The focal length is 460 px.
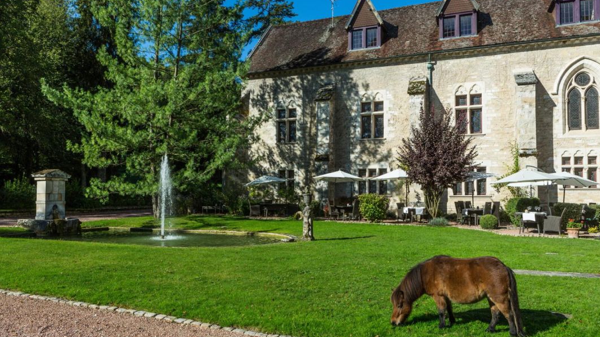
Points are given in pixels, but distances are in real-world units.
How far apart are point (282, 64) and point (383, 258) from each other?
69.9ft

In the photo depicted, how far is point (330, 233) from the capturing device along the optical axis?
16840mm

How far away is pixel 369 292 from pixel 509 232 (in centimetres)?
1263

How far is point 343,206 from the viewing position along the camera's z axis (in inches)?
948

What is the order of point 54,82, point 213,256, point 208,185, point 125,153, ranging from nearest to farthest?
1. point 213,256
2. point 125,153
3. point 208,185
4. point 54,82

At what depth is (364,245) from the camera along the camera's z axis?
43.2 ft

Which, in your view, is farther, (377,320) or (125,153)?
(125,153)

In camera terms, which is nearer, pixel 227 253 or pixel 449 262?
pixel 449 262

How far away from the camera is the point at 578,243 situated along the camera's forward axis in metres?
13.9

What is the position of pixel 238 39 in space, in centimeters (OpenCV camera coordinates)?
(-333, -701, 2484)

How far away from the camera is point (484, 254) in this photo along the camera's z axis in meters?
11.2

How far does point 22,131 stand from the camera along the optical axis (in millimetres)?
29868

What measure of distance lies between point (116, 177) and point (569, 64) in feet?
74.7

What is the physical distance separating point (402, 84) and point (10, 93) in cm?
2437

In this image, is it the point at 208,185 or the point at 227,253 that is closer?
the point at 227,253

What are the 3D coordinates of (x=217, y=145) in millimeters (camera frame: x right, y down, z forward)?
(-4043, -1124, 22477)

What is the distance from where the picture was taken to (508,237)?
50.5 feet

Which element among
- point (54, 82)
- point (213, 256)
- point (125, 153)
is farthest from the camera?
point (54, 82)

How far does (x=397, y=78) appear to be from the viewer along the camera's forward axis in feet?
87.5

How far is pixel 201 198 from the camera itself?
94.6ft

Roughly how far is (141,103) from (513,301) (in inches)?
752

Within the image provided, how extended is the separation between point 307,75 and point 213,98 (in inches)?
341

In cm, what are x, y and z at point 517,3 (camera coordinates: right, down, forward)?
(1218, -926, 2587)
